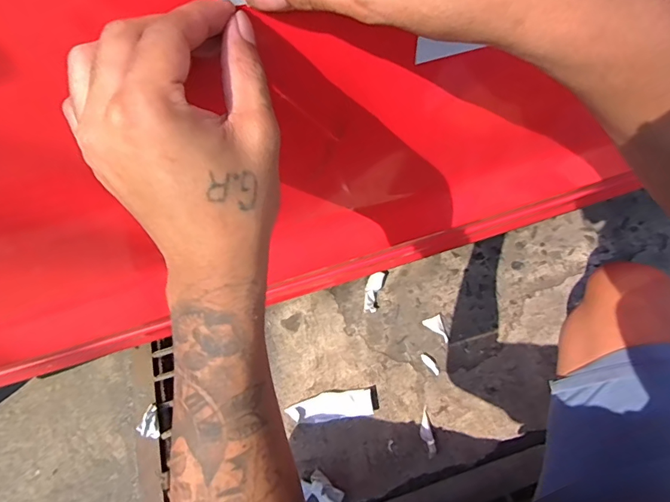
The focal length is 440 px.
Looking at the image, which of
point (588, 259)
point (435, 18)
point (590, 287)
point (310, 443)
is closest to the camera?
point (435, 18)

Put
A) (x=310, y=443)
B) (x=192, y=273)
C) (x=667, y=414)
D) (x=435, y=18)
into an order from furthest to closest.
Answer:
1. (x=310, y=443)
2. (x=667, y=414)
3. (x=192, y=273)
4. (x=435, y=18)

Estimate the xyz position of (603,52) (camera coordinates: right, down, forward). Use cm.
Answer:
(10.6, -7.8, 16.8)

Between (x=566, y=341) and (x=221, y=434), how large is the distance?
1.538 feet

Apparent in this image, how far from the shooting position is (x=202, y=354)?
0.216 m

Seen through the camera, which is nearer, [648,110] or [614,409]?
[648,110]

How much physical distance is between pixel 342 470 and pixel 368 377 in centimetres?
14.9

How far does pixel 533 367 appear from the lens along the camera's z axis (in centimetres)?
72.2

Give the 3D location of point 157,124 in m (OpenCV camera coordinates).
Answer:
(-0.066, -0.047, 0.166)

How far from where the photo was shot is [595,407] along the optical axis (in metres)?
0.455

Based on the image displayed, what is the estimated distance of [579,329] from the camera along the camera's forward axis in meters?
0.525

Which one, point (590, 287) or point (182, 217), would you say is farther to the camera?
point (590, 287)

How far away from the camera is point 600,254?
805 millimetres

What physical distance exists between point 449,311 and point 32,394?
0.764 m

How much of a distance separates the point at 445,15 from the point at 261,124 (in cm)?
8.8

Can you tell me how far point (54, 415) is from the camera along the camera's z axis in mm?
781

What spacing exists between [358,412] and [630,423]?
1.300ft

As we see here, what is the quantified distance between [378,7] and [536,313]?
2.326 feet

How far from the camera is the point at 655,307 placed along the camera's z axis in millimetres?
475

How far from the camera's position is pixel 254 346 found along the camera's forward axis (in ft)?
0.740

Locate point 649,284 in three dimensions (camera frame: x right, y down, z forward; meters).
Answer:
(0.366, 0.039, 0.492)

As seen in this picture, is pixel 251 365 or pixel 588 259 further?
pixel 588 259

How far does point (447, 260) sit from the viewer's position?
0.837 metres
